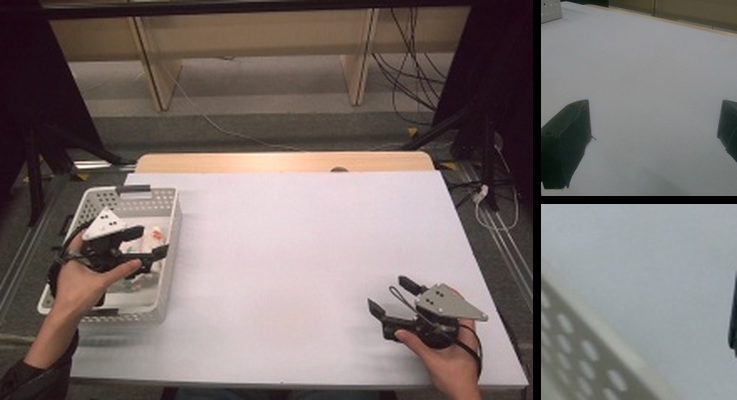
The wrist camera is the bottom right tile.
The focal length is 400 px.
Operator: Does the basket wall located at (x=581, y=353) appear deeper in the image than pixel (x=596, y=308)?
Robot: no
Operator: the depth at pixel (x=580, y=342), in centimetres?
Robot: roughly 15.2 cm
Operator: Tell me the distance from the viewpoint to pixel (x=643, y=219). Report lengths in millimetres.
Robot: roughly 297 mm
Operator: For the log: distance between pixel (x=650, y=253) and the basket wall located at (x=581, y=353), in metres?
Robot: roughly 0.136 m
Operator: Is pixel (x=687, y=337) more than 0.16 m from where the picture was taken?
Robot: yes
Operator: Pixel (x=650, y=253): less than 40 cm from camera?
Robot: yes
